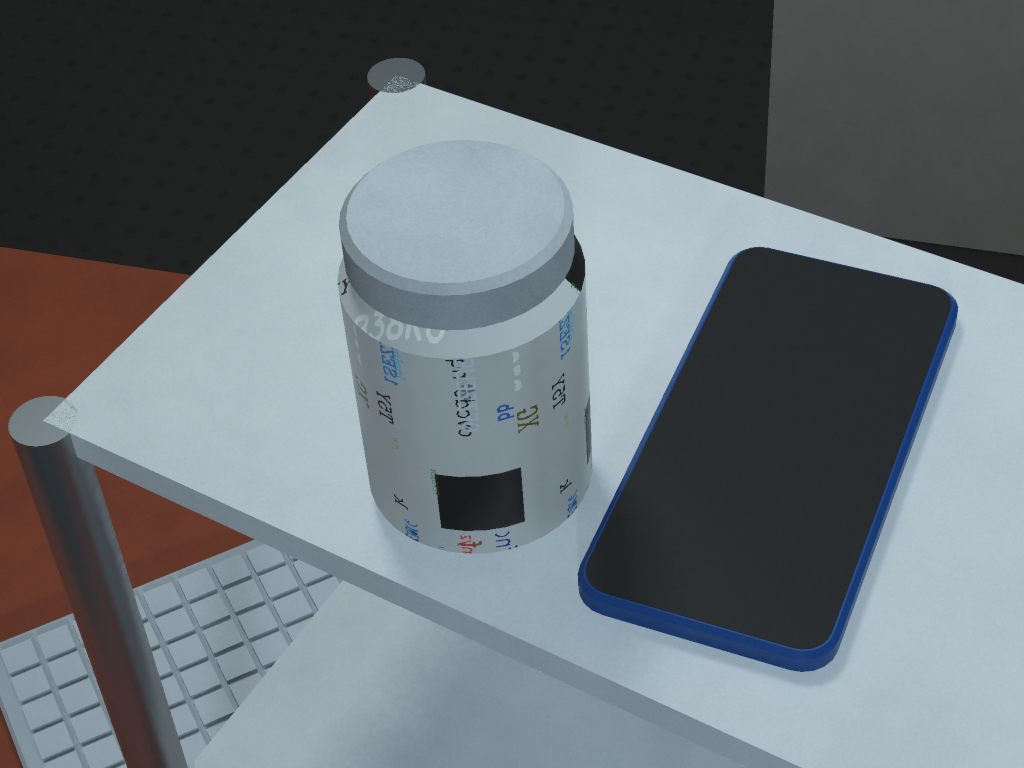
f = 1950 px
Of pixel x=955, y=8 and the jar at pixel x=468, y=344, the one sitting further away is pixel x=955, y=8.
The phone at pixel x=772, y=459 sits 52.0 cm from the camera.
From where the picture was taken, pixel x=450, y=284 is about 44.3 cm away.
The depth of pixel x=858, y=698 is 47.5 cm.
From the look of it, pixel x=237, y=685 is 95.9 cm from the camera.
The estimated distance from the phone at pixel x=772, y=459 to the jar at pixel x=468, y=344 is 10.7 cm.
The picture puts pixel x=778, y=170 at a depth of 236.3 cm.
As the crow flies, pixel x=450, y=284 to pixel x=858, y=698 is 14.4 cm.
